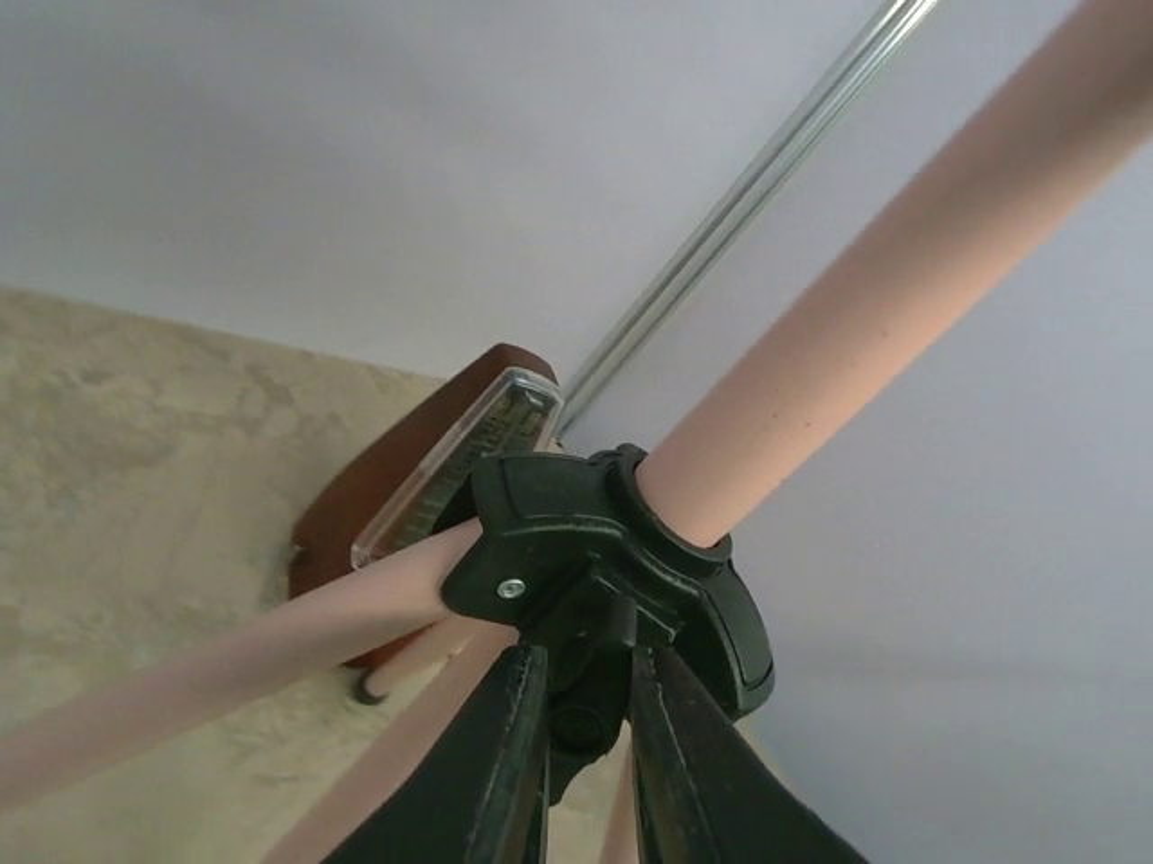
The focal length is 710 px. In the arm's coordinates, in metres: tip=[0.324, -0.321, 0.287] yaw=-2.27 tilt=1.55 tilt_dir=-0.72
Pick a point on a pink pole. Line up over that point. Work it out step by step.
Pink pole: pixel (1071, 116)
Spot straight below the gripper: (588, 683)
Offset right in the picture ≈ 0.001 m
Offset up in the picture ≈ 0.020 m
Picture right, in the arm's axes = (cos(yaw), sin(yaw)) = (cos(-2.27), sin(-2.27)) = (-0.644, -0.765)
Picture up, in the arm's axes = (-sin(yaw), cos(yaw)) = (0.765, -0.644)
Move = offset right × picture right + offset up × picture up = 0.001 × (-0.644, -0.765) + 0.020 × (0.765, -0.644) = (0.015, -0.014) m
Target = tip + move = (0.324, -0.321) + (0.015, -0.014) = (0.339, -0.335) m
Distance to move = √(0.015² + (-0.014)²) = 0.021 m
Lined up before the move (within 0.02 m)? 0.021 ≥ 0.02, so no
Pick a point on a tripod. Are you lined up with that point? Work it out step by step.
Tripod: pixel (1002, 184)
Spot straight below the gripper: (588, 683)
Offset right in the picture ≈ 0.001 m
Offset up in the picture ≈ 0.020 m
Picture right, in the arm's axes = (cos(yaw), sin(yaw)) = (cos(-2.27), sin(-2.27)) = (-0.644, -0.765)
Picture up, in the arm's axes = (-sin(yaw), cos(yaw)) = (0.765, -0.644)
Move = offset right × picture right + offset up × picture up = 0.001 × (-0.644, -0.765) + 0.020 × (0.765, -0.644) = (0.015, -0.014) m
Target = tip + move = (0.324, -0.321) + (0.015, -0.014) = (0.339, -0.335) m
Distance to move = √(0.015² + (-0.014)²) = 0.021 m
Lined up (within 0.02 m)? 0.021 ≥ 0.02, so no
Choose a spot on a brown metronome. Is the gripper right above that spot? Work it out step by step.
Brown metronome: pixel (382, 504)
Spot straight below the gripper: (588, 683)
Offset right in the picture ≈ -0.001 m
Offset up in the picture ≈ 0.250 m
Picture right, in the arm's axes = (cos(yaw), sin(yaw)) = (cos(-2.27), sin(-2.27)) = (-0.644, -0.765)
Picture up, in the arm's axes = (-sin(yaw), cos(yaw)) = (0.765, -0.644)
Move = offset right × picture right + offset up × picture up = -0.001 × (-0.644, -0.765) + 0.250 × (0.765, -0.644) = (0.192, -0.160) m
Target = tip + move = (0.324, -0.321) + (0.192, -0.160) = (0.516, -0.481) m
Distance to move = √(0.192² + (-0.160)²) = 0.250 m
Lined up (within 0.02 m)? 0.250 ≥ 0.02, so no
